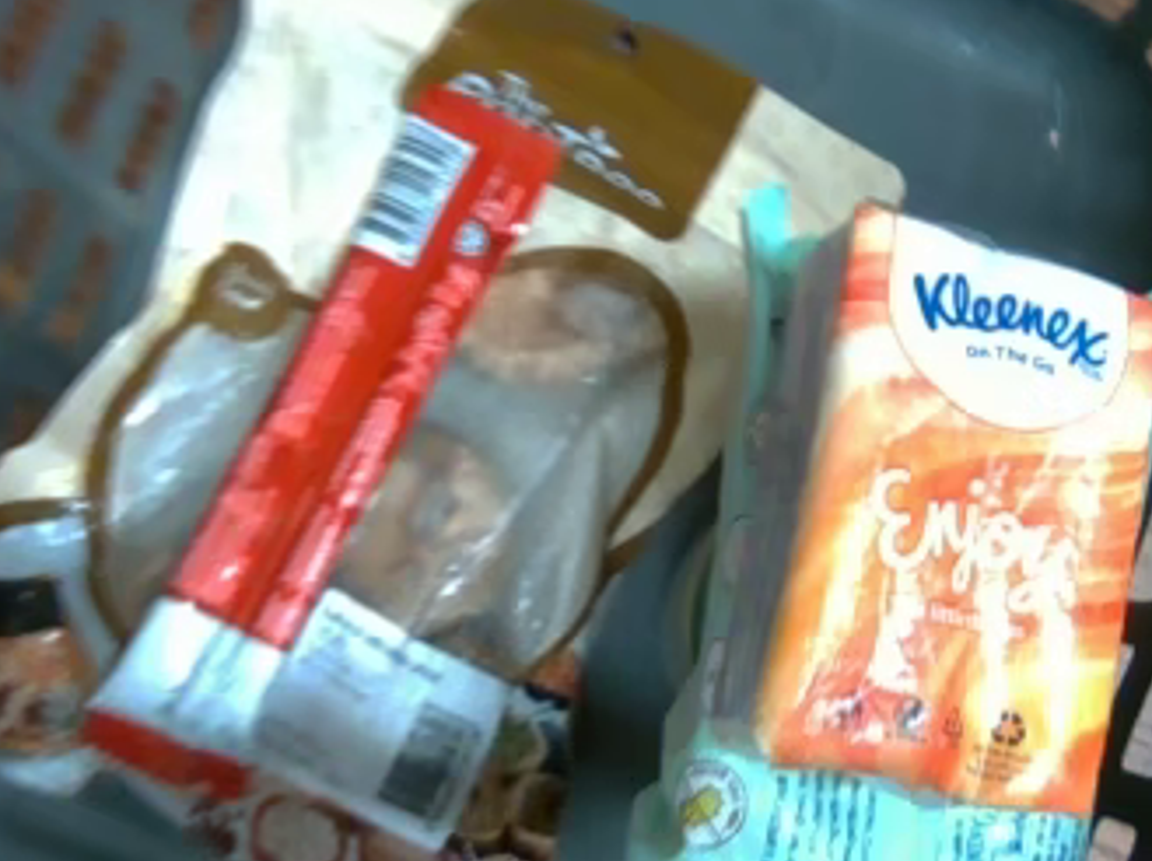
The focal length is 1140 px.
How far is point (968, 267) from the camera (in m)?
0.151
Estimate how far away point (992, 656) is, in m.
0.152
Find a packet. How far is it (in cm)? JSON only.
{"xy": [922, 663], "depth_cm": 15.1}
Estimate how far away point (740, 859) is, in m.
0.169
